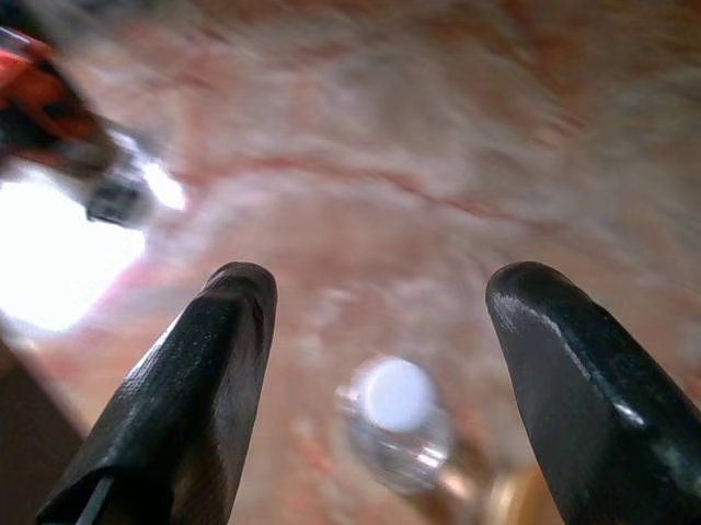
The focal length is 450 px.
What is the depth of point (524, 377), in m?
0.088
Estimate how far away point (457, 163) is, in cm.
39.3
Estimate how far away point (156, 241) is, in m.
0.392
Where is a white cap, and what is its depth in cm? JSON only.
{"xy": [395, 391], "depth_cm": 16.8}
